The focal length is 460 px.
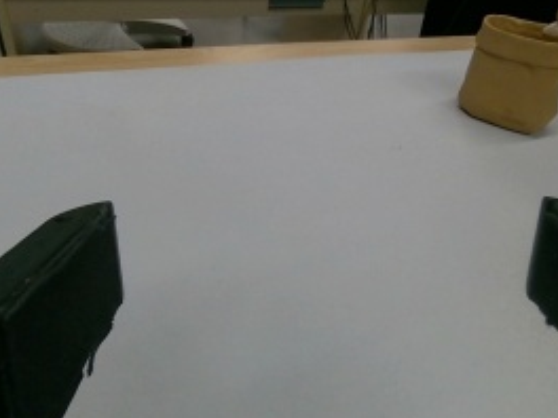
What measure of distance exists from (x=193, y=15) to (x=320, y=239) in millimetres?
1378

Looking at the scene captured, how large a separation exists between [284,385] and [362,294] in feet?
0.213

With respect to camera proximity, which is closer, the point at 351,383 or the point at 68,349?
the point at 68,349

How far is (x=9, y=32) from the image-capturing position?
48.88 inches

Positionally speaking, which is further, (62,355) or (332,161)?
(332,161)

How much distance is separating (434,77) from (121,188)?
34.9 centimetres

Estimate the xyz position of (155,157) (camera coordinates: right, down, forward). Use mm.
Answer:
(-82, -34, 302)

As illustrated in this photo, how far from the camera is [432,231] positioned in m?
0.275

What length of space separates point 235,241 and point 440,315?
0.110 meters

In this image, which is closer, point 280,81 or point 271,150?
point 271,150

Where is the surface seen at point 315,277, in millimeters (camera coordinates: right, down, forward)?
(19, 35, 236)

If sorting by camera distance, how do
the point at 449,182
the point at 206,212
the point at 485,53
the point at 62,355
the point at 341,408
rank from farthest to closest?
the point at 485,53, the point at 449,182, the point at 206,212, the point at 341,408, the point at 62,355

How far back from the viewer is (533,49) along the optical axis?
348 mm

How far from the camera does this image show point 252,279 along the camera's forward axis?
0.752 ft

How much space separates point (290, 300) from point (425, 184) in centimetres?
14.5

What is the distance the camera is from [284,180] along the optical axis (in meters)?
0.299

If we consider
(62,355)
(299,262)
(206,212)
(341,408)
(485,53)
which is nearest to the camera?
(62,355)

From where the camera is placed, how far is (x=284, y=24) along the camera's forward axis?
179.1 centimetres

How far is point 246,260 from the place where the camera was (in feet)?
0.784

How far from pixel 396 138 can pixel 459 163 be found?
0.051 metres

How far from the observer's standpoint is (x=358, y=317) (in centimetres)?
21.8

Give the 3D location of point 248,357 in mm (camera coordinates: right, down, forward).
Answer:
(-13, 63, 195)

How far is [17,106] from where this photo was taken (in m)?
0.332
